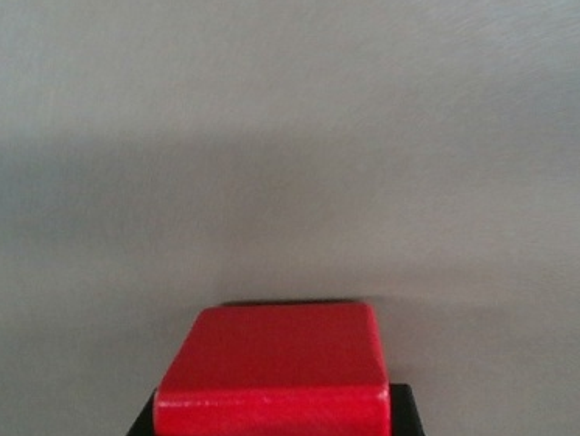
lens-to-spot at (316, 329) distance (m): 0.149
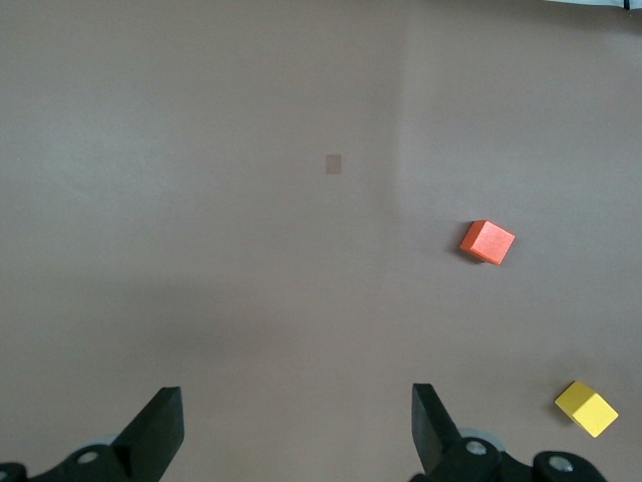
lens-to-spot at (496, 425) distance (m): 0.613
